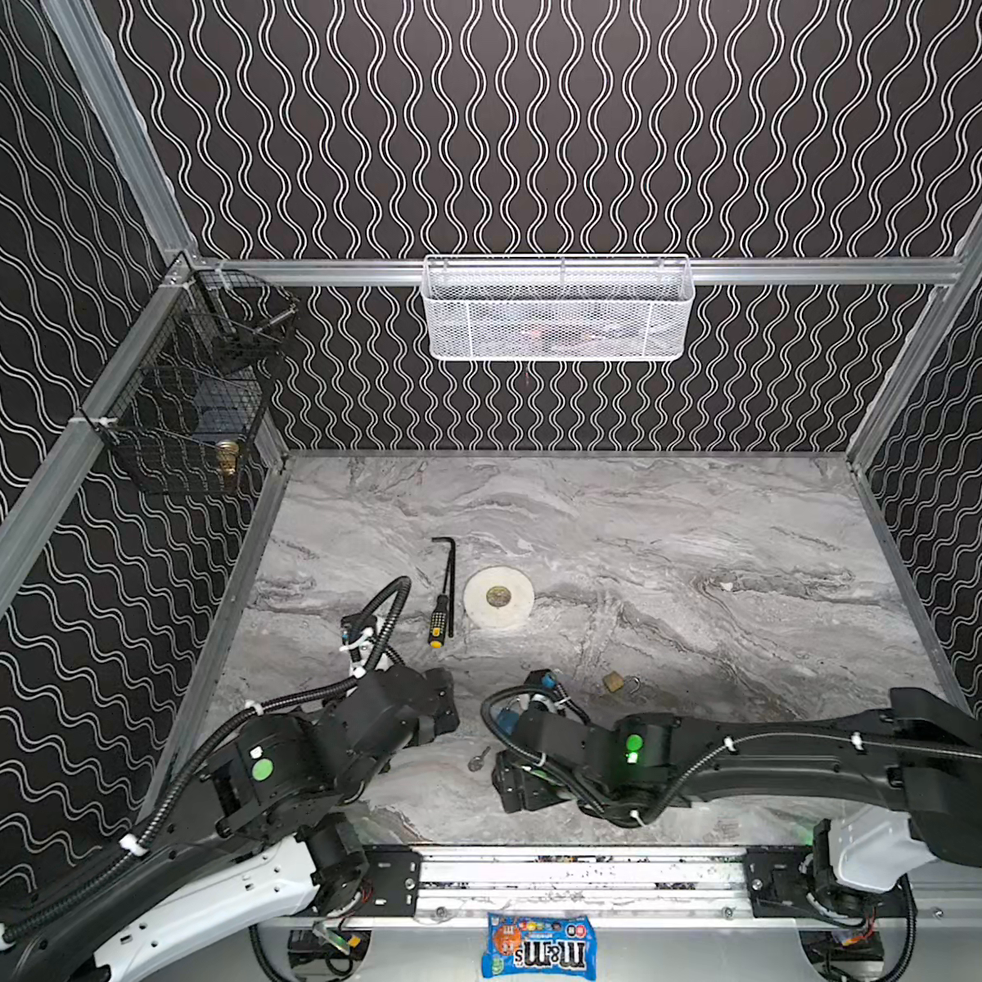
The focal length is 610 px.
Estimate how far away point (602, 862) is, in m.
0.784
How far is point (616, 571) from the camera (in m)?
1.052
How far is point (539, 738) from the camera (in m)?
0.577
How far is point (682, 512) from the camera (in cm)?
113.1
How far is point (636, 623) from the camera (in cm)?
98.7
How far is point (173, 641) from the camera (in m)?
0.928
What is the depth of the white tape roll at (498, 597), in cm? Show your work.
Edges: (475, 574), (522, 620)
True size ≈ 11.4 cm
Size in pixels = sqrt((522 - 475)^2 + (620 - 574)^2) = 66 px
Distance from the camera = focal length * true size / size in pixels = 610 * 11.4 / 66 = 105.4 cm
